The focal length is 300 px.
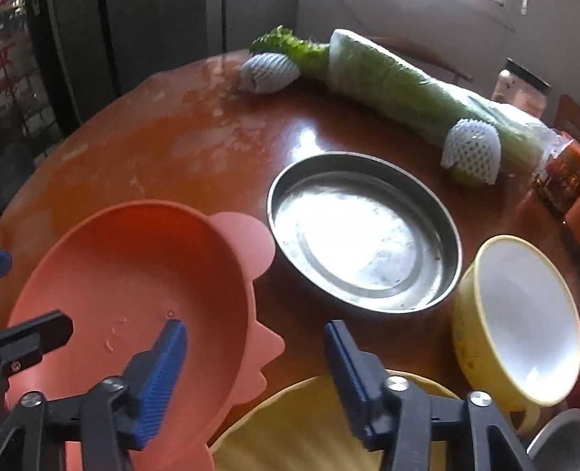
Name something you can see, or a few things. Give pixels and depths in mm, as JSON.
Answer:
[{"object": "long green cabbage", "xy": [417, 88], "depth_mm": 266}]

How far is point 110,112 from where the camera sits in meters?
0.29

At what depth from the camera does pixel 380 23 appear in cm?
96.6

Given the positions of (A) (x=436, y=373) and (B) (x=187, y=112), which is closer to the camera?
(A) (x=436, y=373)

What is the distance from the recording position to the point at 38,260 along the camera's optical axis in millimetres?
155

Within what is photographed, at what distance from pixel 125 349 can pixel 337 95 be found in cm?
35.8

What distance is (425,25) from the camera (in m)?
0.89

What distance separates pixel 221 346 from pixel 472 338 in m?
0.13

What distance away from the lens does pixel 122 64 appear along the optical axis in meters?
0.83

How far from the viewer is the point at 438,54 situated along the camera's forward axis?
940 mm

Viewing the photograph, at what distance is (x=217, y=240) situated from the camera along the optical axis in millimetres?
151

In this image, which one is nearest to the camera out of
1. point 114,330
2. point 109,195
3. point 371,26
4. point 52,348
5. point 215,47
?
point 52,348

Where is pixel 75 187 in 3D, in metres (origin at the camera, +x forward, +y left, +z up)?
(0.204, 0.183, 0.044)

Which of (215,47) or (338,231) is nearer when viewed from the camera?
(338,231)

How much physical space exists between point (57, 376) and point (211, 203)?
0.15 metres

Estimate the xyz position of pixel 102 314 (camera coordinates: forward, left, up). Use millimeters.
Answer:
(137, 104, -44)

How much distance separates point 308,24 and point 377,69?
3.559 feet

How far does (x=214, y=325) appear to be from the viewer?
0.14 metres
